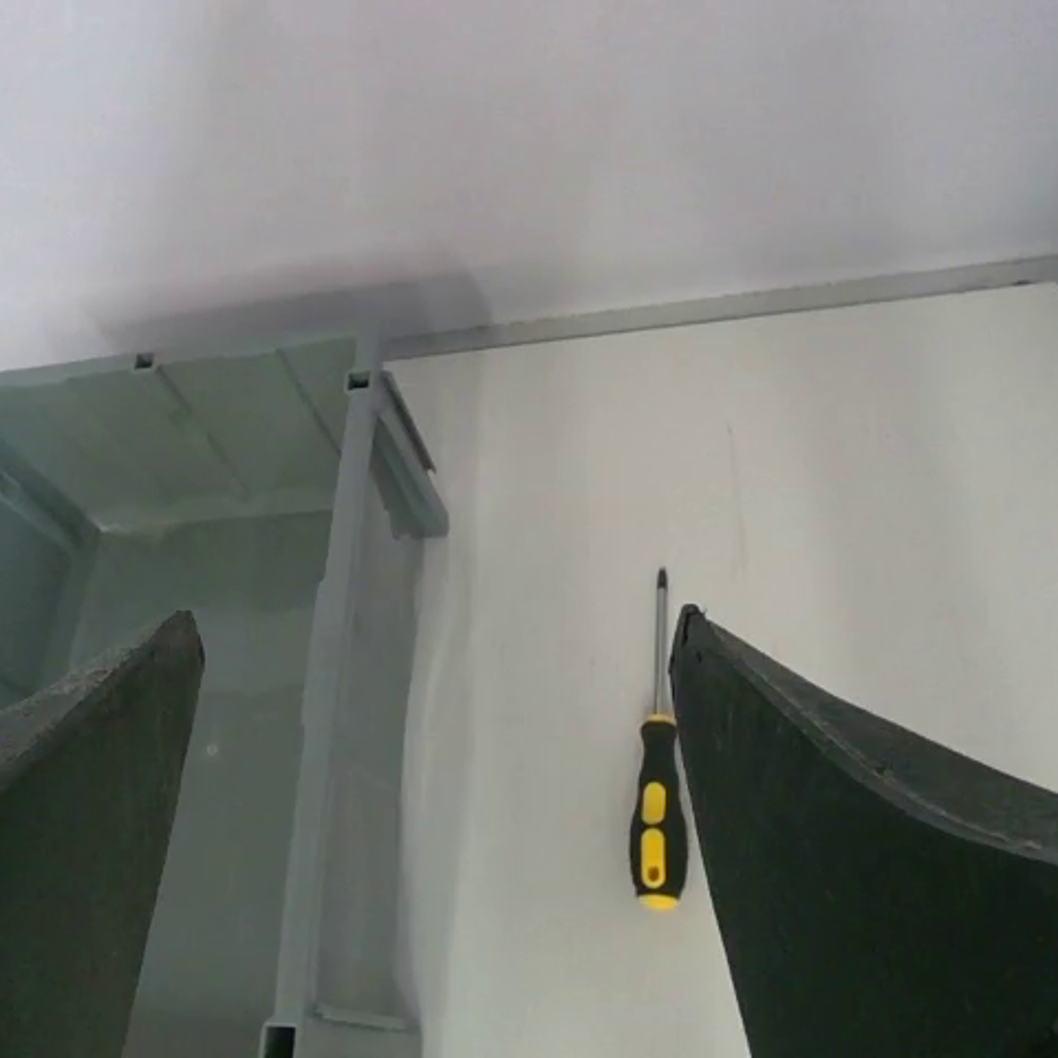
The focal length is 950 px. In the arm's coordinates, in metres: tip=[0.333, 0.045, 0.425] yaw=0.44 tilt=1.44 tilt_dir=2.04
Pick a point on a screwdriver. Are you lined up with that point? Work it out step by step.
Screwdriver: at (660, 836)
Spot straight below the gripper: (643, 961)
Error right in the image: about 0.017 m
Error up in the image: about 0.056 m
Image right, in the arm's axes = (cos(yaw), sin(yaw)) = (cos(0.44), sin(0.44)) = (0.905, 0.426)
Image up, in the arm's axes = (-sin(yaw), cos(yaw)) = (-0.426, 0.905)
Move = error right * image right + error up * image up = 0.017 * (0.905, 0.426) + 0.056 * (-0.426, 0.905) = (-0.008, 0.058) m
Goal = tip + move = (0.333, 0.045) + (-0.008, 0.058) = (0.325, 0.103) m
Distance to move = sqrt((-0.008)^2 + 0.058^2) = 0.059 m
Lined up (within 0.02 m)? 0.059 >= 0.02, so no
